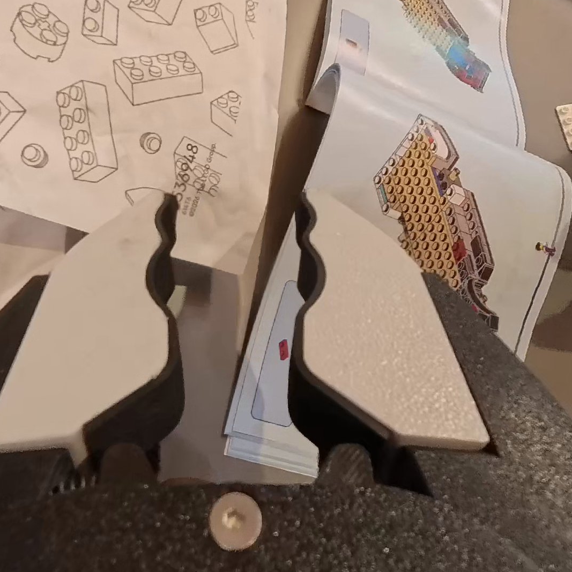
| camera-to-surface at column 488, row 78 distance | 10 in |
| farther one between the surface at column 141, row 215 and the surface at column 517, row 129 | the surface at column 517, row 129 |
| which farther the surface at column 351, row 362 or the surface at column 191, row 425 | the surface at column 191, row 425 |
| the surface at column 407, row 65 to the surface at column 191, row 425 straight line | 8 in |
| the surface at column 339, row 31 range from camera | 8 in |
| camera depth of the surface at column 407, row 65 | 9 in |
